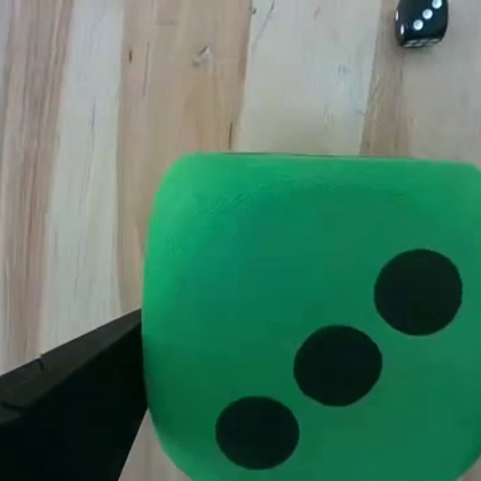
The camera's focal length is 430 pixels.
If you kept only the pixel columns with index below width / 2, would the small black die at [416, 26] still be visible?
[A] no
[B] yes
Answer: A
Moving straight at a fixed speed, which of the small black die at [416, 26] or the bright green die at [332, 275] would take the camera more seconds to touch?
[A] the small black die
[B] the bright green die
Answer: A
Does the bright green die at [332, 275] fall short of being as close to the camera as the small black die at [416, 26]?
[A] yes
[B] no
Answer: B
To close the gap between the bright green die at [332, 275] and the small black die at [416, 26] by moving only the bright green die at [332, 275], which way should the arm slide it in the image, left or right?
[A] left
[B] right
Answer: B
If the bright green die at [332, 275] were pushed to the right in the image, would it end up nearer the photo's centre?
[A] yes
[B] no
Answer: B
